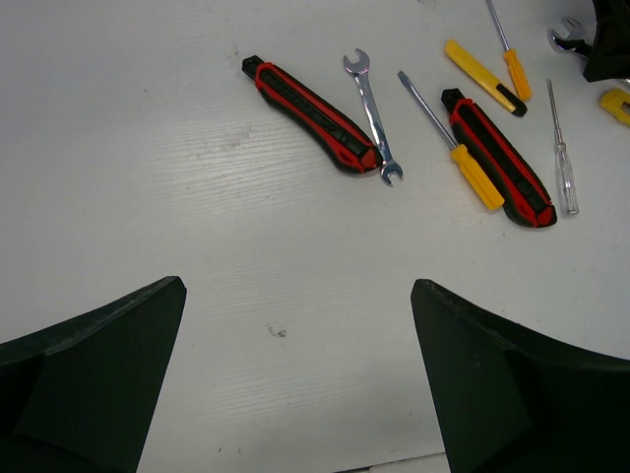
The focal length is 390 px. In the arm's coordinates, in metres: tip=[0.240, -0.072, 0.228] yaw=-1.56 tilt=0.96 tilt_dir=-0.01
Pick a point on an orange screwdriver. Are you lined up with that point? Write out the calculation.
Orange screwdriver: pixel (471, 169)
Going straight down, the gripper lands at: (298, 277)
Gap right in the image ~ 0.159 m
Gap up in the image ~ 0.100 m
Image right, in the arm's axes = (cos(yaw), sin(yaw)) = (cos(-1.56), sin(-1.56)) = (0.011, -1.000)
Image up, in the arm's axes = (-sin(yaw), cos(yaw)) = (1.000, 0.011)
Move = gap right * image right + gap up * image up = 0.159 * (0.011, -1.000) + 0.100 * (1.000, 0.011) = (0.102, -0.158) m
New position = tip + move = (0.240, -0.072) + (0.102, -0.158) = (0.342, -0.230) m
Distance to move = sqrt(0.102**2 + (-0.158)**2) = 0.188 m
Lined up (within 0.02 m)? 0.188 >= 0.02, so no
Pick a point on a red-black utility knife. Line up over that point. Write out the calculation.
Red-black utility knife: pixel (346, 145)
Going straight down, the gripper lands at: (298, 277)
Gap right in the image ~ 0.043 m
Gap up in the image ~ 0.120 m
Image right, in the arm's axes = (cos(yaw), sin(yaw)) = (cos(-1.56), sin(-1.56)) = (0.011, -1.000)
Image up, in the arm's axes = (-sin(yaw), cos(yaw)) = (1.000, 0.011)
Move = gap right * image right + gap up * image up = 0.043 * (0.011, -1.000) + 0.120 * (1.000, 0.011) = (0.120, -0.042) m
New position = tip + move = (0.240, -0.072) + (0.120, -0.042) = (0.360, -0.114) m
Distance to move = sqrt(0.120**2 + (-0.042)**2) = 0.127 m
Lined up before moving (within 0.02 m)? 0.127 >= 0.02, so no
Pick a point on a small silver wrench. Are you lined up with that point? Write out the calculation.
Small silver wrench: pixel (357, 69)
Going straight down, the gripper lands at: (298, 277)
Gap right in the image ~ 0.055 m
Gap up in the image ~ 0.199 m
Image right, in the arm's axes = (cos(yaw), sin(yaw)) = (cos(-1.56), sin(-1.56)) = (0.011, -1.000)
Image up, in the arm's axes = (-sin(yaw), cos(yaw)) = (1.000, 0.011)
Move = gap right * image right + gap up * image up = 0.055 * (0.011, -1.000) + 0.199 * (1.000, 0.011) = (0.200, -0.053) m
New position = tip + move = (0.240, -0.072) + (0.200, -0.053) = (0.440, -0.125) m
Distance to move = sqrt(0.200**2 + (-0.053)**2) = 0.207 m
Lined up (within 0.02 m)? 0.207 >= 0.02, so no
